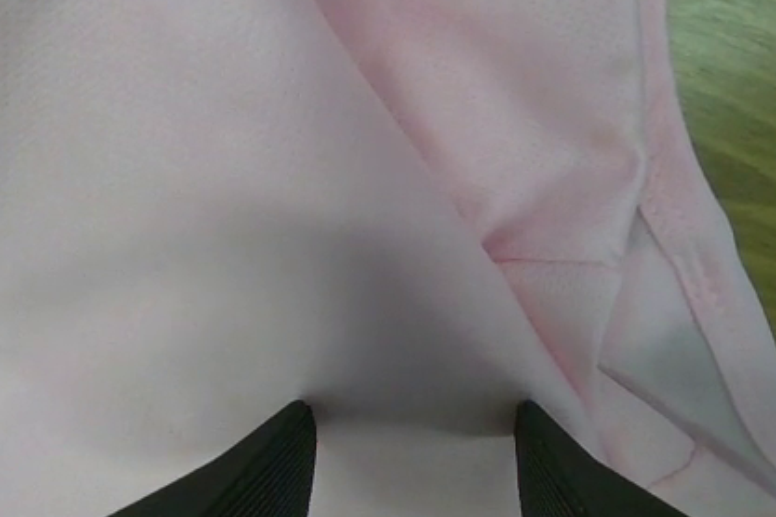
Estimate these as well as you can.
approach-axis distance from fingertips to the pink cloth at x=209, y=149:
2.5 cm
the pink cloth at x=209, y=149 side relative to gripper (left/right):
Left
